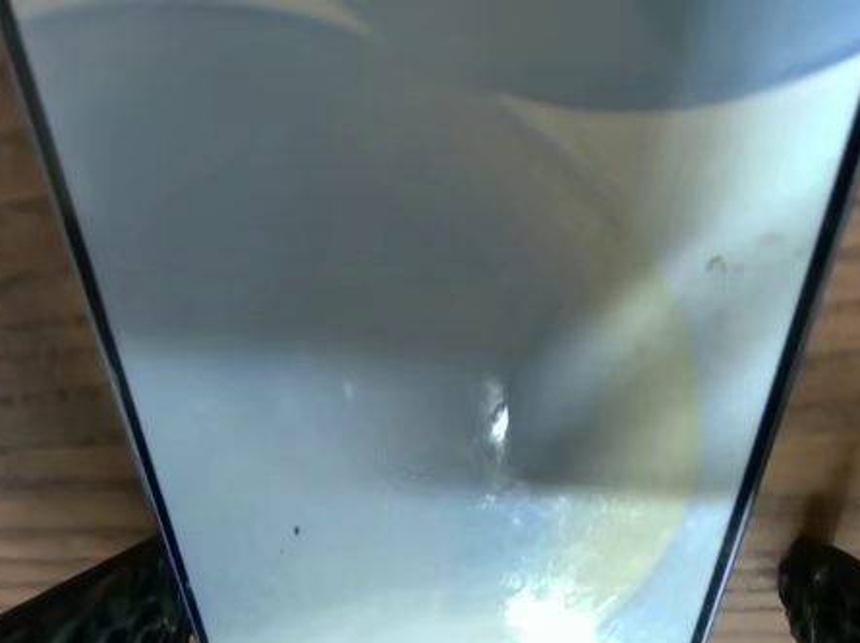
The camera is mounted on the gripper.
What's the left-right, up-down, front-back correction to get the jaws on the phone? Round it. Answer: 0 centimetres left, then 6 centimetres up, then 1 centimetre back
